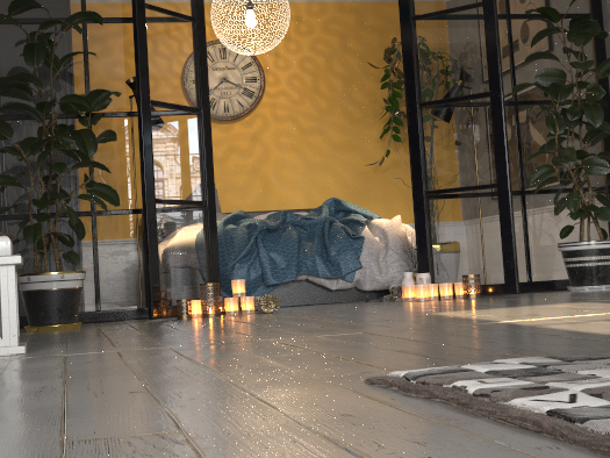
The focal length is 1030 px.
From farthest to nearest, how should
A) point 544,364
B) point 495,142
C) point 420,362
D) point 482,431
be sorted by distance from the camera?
point 495,142 > point 420,362 > point 544,364 > point 482,431

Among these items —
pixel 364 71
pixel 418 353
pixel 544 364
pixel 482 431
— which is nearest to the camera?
pixel 482 431

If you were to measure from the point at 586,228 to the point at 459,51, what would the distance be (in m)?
1.45

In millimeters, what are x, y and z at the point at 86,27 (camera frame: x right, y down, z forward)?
(-1296, -1197, 6041)

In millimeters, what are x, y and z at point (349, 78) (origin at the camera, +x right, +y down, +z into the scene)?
(394, -1348, 9174)

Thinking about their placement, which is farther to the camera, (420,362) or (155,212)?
(155,212)

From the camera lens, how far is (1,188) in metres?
5.35

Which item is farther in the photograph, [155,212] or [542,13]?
[542,13]

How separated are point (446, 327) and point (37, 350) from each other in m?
1.38

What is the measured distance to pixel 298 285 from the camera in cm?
676

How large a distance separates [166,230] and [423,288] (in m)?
1.55

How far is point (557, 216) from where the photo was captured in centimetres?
666

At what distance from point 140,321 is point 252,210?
3.28 m

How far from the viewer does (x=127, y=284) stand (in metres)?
6.01

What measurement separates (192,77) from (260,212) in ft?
9.44

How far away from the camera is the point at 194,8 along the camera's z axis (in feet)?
20.1

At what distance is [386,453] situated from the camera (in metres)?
1.11

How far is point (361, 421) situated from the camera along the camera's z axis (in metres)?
1.39

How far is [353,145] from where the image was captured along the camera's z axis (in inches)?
360

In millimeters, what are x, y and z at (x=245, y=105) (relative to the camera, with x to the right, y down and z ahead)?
(-516, -1077, 8904)

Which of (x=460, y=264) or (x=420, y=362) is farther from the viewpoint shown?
(x=460, y=264)

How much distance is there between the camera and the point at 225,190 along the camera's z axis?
8.87 m

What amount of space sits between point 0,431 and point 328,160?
7649mm
